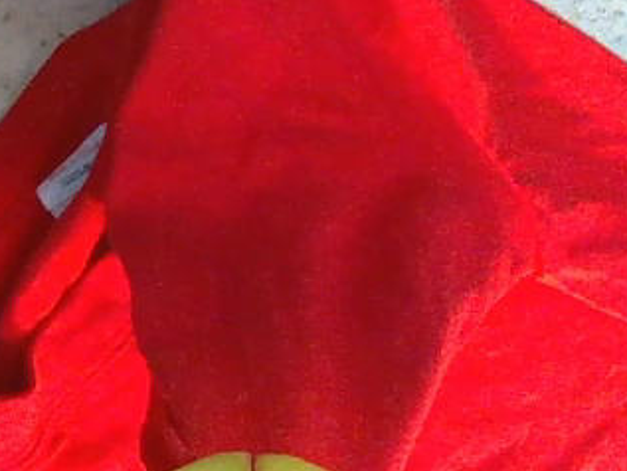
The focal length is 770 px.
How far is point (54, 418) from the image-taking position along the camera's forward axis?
0.646ft

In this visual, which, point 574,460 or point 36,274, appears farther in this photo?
point 574,460

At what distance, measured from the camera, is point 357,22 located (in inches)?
8.42

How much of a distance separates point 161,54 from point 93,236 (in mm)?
51

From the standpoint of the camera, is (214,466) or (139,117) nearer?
(214,466)

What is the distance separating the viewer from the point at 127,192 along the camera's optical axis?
184 mm

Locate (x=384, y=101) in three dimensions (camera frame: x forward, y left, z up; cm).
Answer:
(21.5, -1.9, 3.7)

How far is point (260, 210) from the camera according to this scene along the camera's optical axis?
193mm

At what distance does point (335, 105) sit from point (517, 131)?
0.121 m

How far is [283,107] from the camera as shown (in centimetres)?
20.1

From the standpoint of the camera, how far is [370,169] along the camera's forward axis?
0.208 meters

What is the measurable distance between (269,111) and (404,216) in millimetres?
45

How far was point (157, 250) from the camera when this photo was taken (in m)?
0.182

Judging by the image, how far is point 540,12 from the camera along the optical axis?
0.313 metres

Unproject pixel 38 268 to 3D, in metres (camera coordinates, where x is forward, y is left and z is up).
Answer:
(0.190, 0.070, -0.008)

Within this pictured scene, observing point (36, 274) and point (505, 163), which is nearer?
point (36, 274)

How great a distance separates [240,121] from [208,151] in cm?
1.2

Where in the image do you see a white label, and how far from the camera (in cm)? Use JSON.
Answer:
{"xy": [72, 169], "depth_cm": 19.8}
